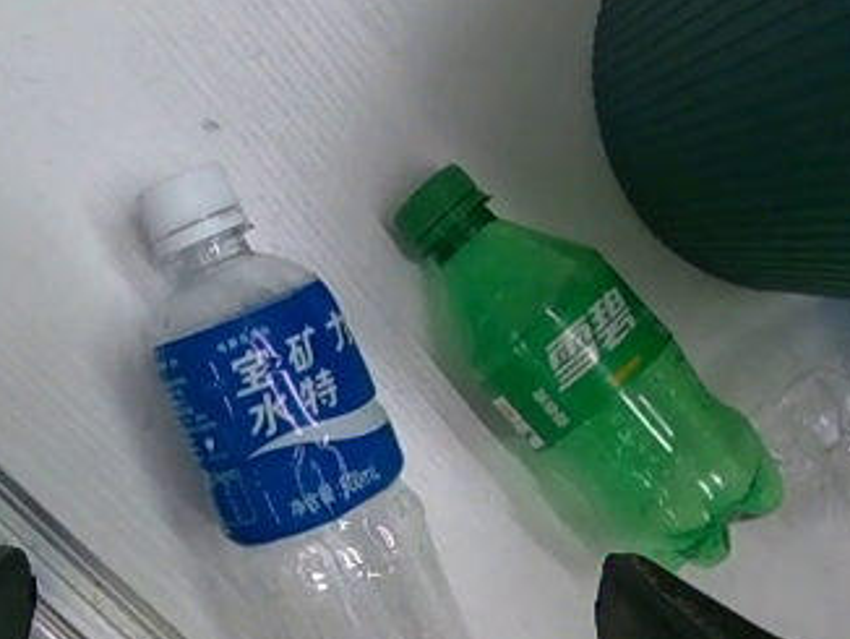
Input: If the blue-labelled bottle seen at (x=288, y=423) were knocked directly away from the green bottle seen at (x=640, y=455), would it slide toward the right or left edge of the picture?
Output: left
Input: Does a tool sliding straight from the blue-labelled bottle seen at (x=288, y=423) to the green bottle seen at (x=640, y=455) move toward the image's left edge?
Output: no
